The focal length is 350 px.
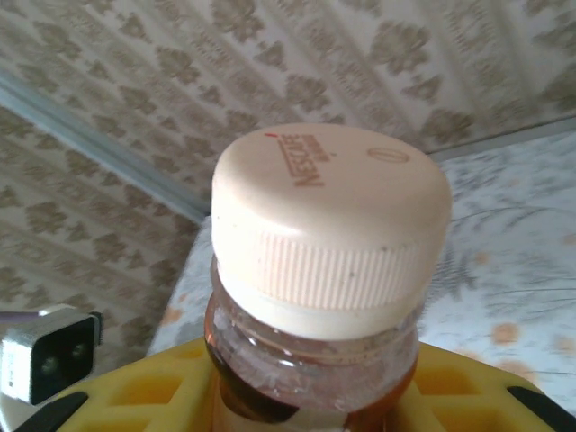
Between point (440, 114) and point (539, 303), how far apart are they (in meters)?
0.255

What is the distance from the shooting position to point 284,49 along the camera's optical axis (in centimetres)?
43.6

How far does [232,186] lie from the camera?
0.180 feet

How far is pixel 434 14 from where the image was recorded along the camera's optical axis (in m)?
0.350

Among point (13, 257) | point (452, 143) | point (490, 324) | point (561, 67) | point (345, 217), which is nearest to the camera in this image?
point (345, 217)

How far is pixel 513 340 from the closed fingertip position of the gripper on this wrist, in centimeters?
31.0

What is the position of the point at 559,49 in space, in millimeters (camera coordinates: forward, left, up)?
(346, -267, 165)

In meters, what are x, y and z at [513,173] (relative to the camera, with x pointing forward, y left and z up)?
(0.397, -0.254, 0.048)

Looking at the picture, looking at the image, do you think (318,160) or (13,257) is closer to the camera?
(318,160)

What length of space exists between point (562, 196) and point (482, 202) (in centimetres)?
7.5

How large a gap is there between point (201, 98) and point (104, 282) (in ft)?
1.504

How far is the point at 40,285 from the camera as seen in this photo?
669 mm

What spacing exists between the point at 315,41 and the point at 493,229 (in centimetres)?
29.5

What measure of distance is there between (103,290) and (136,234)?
140mm

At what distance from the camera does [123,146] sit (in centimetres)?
76.5

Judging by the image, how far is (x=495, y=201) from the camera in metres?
0.395

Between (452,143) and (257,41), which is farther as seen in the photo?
(452,143)

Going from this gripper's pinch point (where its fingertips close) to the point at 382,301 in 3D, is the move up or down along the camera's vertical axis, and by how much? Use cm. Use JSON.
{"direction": "up", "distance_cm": 2.3}

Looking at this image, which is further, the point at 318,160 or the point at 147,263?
the point at 147,263

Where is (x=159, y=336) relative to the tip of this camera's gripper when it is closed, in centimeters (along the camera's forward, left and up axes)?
(64.4, 27.7, -21.8)

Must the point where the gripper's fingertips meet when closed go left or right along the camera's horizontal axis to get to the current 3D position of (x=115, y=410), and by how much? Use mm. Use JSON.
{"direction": "left", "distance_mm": 30}

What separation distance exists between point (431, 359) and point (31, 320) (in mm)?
220

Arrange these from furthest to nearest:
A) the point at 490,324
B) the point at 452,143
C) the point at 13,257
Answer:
1. the point at 13,257
2. the point at 452,143
3. the point at 490,324

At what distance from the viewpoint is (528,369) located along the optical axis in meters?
0.298

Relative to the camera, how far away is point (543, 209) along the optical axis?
0.356 metres

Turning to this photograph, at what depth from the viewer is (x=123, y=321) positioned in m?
0.766

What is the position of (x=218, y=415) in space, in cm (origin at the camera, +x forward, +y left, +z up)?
(7.6, 1.6, -4.3)
